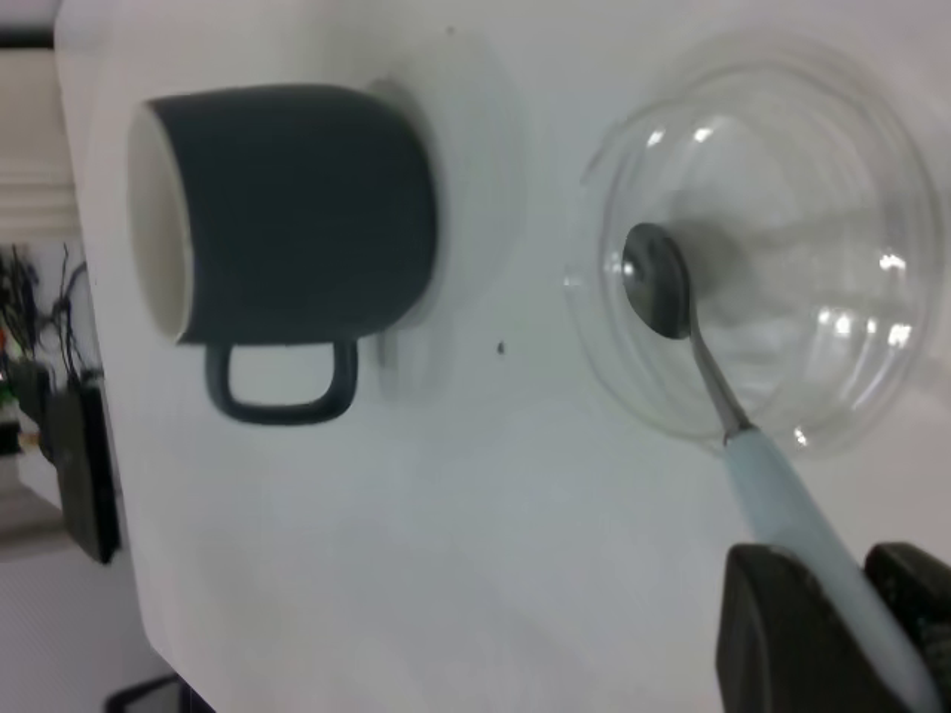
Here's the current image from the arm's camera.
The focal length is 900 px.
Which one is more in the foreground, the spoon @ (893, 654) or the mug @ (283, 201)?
spoon
